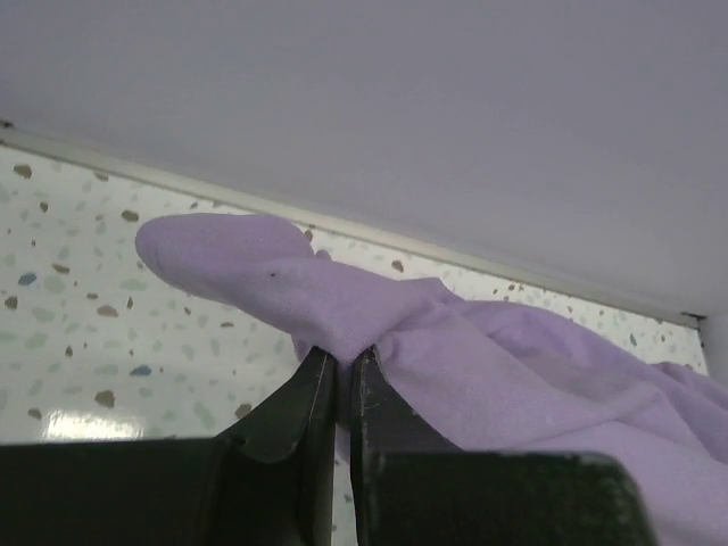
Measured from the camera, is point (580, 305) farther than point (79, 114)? Yes
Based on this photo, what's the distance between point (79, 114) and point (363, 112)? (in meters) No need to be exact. 0.31 metres
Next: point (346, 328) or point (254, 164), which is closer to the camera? Point (346, 328)
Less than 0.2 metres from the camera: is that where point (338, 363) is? Yes
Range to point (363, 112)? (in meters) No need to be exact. 0.44 metres
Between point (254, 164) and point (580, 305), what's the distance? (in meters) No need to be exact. 0.54 metres
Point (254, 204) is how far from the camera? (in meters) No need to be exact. 0.56 metres
